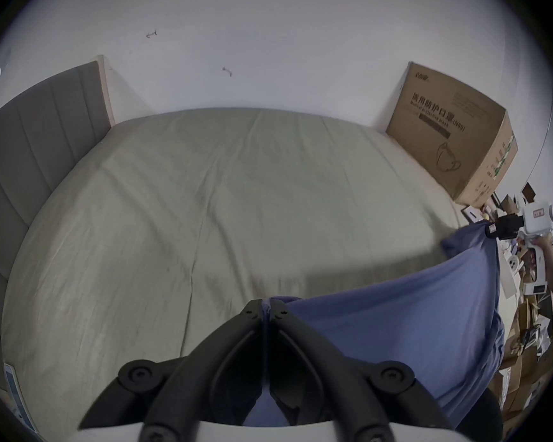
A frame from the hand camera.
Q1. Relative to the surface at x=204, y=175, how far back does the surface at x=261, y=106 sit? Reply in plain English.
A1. From the viewpoint, the surface at x=261, y=106 is farther than the surface at x=204, y=175 by approximately 39.3 cm.

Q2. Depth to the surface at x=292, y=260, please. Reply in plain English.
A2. In camera coordinates, the surface at x=292, y=260 has a depth of 24.2 cm.

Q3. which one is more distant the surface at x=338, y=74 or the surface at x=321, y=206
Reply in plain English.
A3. Of the surface at x=338, y=74 and the surface at x=321, y=206, the one with the larger depth is the surface at x=338, y=74.

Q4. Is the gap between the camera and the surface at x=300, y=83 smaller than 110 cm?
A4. Yep

